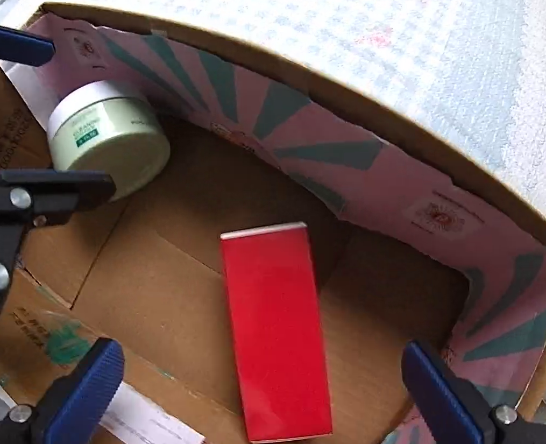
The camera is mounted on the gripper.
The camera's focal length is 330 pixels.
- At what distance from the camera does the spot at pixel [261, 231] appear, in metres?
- It's roughly 0.156 m from the lens.
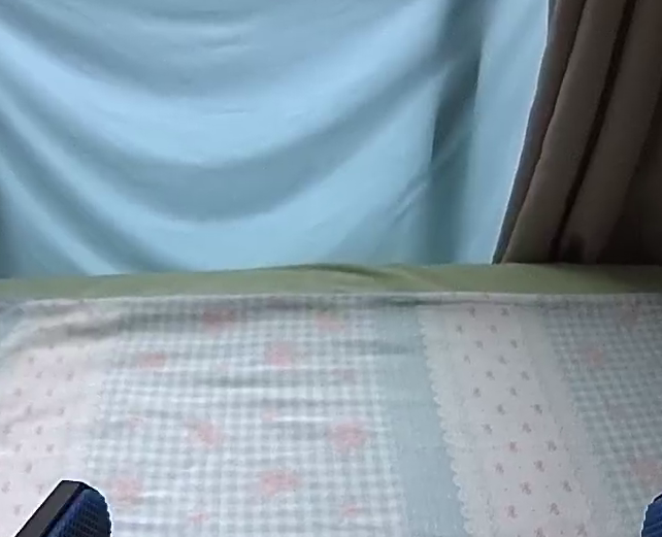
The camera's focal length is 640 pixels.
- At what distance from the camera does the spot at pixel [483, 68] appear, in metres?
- It's roughly 1.063 m from the lens.
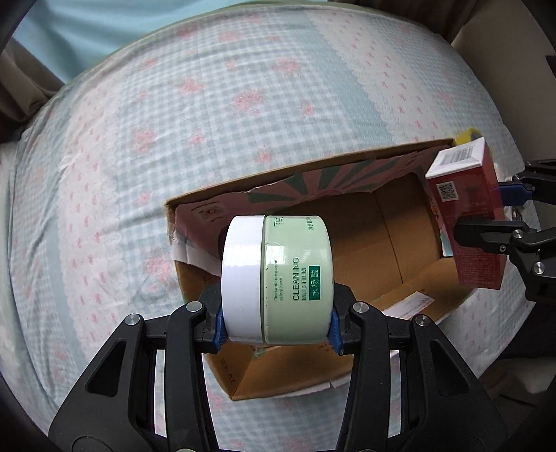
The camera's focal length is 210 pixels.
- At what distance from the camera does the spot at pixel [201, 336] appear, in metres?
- It's roughly 0.066 m from the lens.
